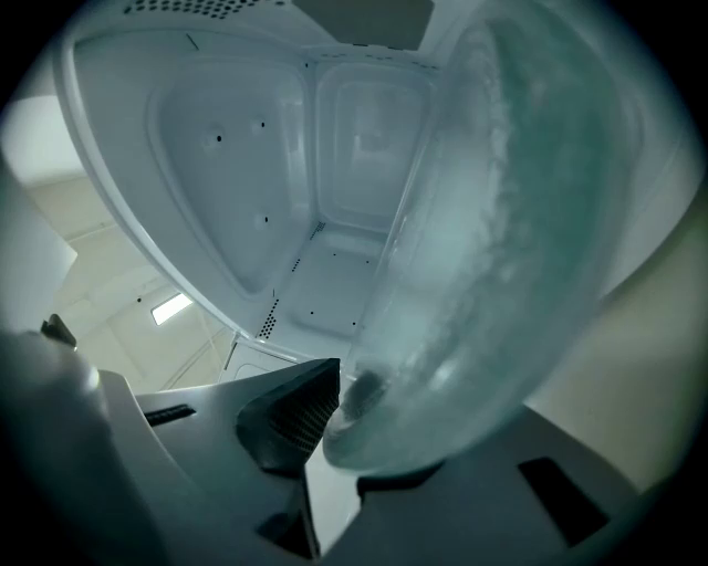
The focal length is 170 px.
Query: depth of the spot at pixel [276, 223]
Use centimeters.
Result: 23.8 cm
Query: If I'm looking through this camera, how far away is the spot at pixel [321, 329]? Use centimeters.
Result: 22.4 cm
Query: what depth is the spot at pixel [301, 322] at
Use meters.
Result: 0.226 m
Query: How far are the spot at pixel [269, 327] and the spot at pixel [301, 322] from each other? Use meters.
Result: 0.045 m
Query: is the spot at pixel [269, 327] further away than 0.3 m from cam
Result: No
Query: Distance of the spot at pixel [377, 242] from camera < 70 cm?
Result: Yes
